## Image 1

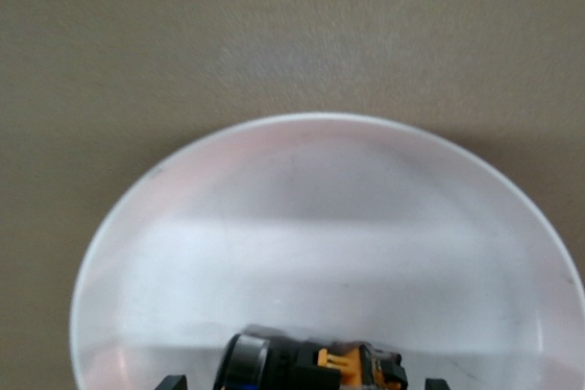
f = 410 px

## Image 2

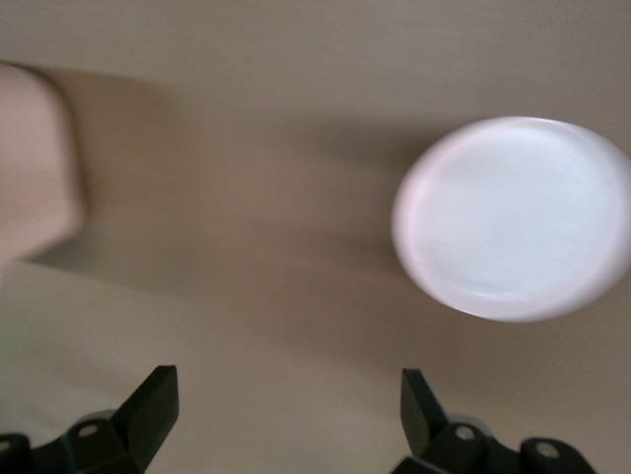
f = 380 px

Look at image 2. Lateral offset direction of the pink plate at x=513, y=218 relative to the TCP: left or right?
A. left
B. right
B. right
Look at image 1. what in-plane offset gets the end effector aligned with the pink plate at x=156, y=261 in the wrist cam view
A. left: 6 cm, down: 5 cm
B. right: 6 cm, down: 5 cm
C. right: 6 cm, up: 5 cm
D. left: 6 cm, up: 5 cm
D. left: 6 cm, up: 5 cm
